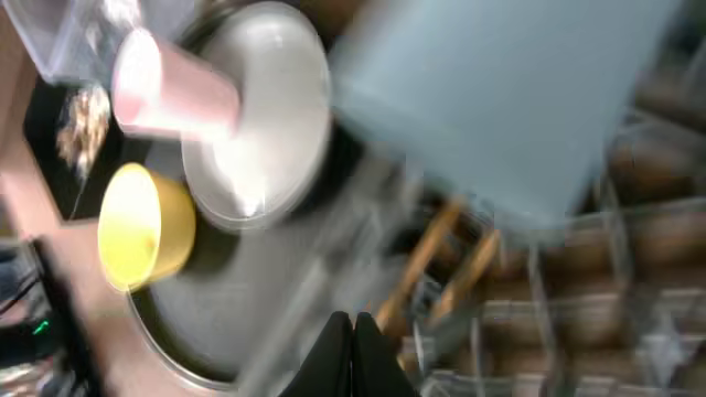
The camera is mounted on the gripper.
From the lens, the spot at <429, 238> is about 21.8 cm away.
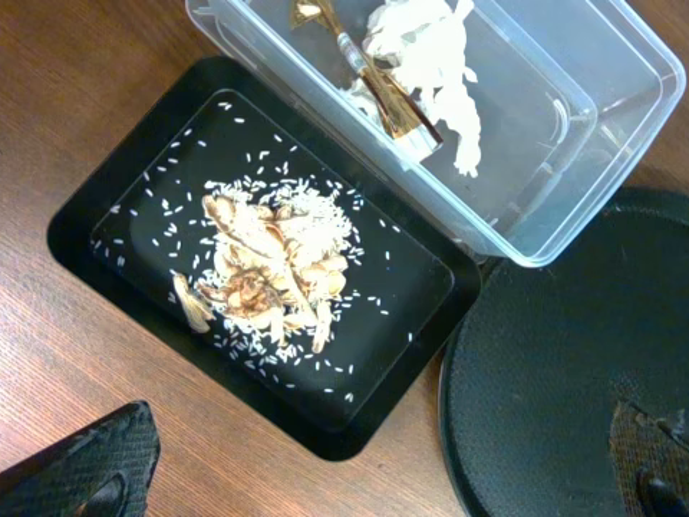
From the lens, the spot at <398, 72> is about 35.7 cm away.
